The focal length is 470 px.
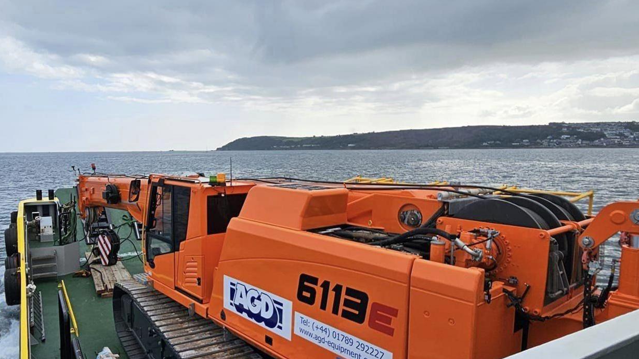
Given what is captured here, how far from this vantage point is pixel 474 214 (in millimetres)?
4458

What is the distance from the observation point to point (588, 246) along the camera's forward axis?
13.9 ft

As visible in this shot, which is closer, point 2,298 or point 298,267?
point 298,267

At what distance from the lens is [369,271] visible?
13.3 feet

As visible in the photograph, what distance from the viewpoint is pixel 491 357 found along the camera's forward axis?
12.0 feet

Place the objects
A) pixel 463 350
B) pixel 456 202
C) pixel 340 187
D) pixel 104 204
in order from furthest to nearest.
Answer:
pixel 104 204 → pixel 340 187 → pixel 456 202 → pixel 463 350

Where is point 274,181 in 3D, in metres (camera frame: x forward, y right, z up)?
(7.27, -0.70, -0.03)

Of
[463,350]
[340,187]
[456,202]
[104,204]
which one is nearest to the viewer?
[463,350]

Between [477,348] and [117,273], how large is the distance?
10050 mm

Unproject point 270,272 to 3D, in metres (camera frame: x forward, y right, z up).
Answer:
(4.99, -0.53, -1.01)

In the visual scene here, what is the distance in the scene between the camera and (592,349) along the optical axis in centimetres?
156

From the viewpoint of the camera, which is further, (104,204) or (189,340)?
(104,204)

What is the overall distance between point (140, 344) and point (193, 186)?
2989 mm

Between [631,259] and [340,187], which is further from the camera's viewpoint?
[340,187]

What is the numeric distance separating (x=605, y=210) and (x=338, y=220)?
2576mm

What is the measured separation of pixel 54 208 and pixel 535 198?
568 inches

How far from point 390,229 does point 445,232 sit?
197 cm

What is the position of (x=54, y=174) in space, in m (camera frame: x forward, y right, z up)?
(77.72, -44.84, 0.76)

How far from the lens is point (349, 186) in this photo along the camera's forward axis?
6821 mm

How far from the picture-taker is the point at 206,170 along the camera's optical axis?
223 feet

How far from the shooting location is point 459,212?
4627 mm

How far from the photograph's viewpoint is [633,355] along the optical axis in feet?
6.03

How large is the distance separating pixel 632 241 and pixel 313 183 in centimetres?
388
